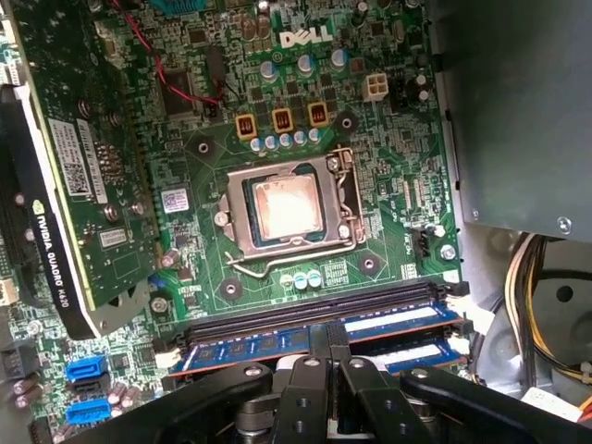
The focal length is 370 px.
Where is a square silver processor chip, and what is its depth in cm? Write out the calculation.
Pixel: (287, 199)
Edge pixels: (256, 211), (318, 201)
Size in pixels = sqrt((318 - 256)^2 + (211 - 201)^2) = 63 px
Physical size ≈ 3.2 cm
Distance from the camera = focal length * physical size / size in pixels = 370 * 3.2 / 63 = 18.8 cm
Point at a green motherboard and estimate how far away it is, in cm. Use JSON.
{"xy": [315, 83], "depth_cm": 18.7}
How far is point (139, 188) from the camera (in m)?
0.173
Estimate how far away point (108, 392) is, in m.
0.193
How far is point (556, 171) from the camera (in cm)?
13.0
